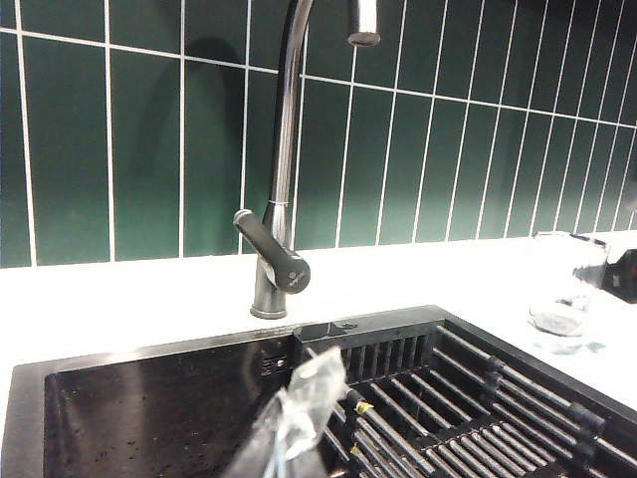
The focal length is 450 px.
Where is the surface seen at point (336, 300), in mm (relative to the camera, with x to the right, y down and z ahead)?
(14, 85, 638)

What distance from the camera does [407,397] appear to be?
54.1cm

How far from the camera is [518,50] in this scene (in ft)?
2.56

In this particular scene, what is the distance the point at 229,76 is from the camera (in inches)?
21.42

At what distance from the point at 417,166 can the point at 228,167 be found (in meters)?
0.32

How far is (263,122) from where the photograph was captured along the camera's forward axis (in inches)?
22.83

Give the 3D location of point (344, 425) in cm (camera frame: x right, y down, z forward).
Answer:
(1.7, 17.4, 42.4)

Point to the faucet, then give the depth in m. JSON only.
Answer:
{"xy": [274, 250], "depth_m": 0.470}

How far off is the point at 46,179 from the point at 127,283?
5.64 inches

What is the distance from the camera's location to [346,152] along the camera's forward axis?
0.66 m

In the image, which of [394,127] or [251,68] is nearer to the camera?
[251,68]

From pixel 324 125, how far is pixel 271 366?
33.0cm

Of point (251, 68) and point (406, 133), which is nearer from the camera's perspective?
point (251, 68)

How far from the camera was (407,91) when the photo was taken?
68.7 centimetres

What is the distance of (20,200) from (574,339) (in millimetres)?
610

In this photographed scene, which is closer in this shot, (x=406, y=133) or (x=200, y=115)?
(x=200, y=115)

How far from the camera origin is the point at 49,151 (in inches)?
18.58

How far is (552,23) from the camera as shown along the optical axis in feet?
2.65
